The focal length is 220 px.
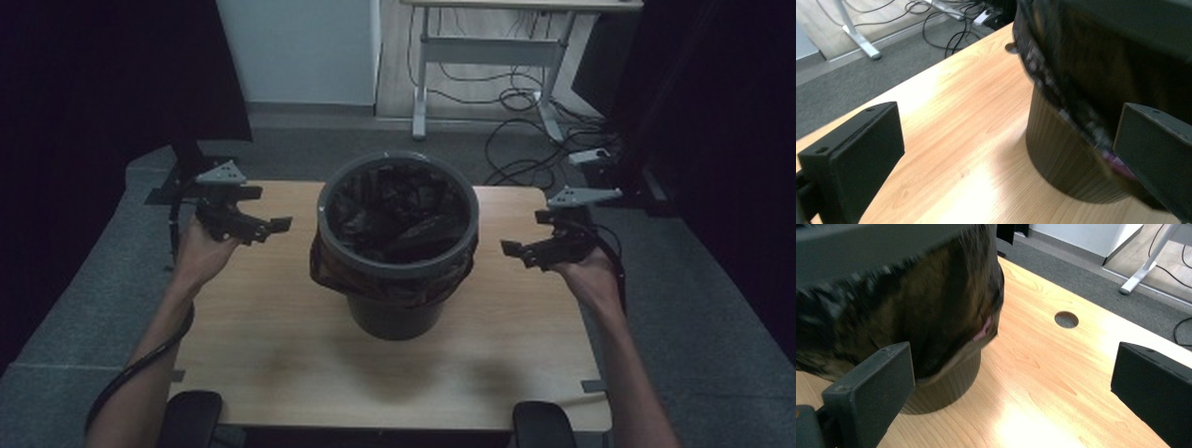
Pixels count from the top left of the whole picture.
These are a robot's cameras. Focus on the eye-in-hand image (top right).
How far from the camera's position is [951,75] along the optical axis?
1.544 feet

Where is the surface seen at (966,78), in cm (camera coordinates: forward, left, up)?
(46.3, 5.9, 7.0)

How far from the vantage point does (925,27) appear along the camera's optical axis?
1766mm

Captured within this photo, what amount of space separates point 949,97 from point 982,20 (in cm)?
157.1

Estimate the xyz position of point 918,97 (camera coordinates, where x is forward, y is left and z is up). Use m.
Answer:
(0.426, 0.150, 0.027)

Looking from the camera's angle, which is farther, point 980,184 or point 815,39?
point 815,39

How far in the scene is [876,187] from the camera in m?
0.074

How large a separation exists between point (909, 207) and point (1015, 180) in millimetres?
154

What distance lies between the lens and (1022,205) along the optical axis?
0.303 m

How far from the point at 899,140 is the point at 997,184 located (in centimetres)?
25.2

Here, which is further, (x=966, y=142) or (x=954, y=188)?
(x=966, y=142)

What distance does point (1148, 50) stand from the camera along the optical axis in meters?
0.118

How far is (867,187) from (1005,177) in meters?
0.275

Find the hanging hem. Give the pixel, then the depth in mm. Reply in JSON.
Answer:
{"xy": [1062, 104], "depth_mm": 183}

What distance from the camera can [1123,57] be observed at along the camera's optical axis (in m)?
0.129

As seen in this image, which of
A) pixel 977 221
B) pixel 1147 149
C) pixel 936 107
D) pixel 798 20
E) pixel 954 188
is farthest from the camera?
pixel 798 20

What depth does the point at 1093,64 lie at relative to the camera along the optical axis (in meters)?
0.147

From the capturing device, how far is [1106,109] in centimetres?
16.3
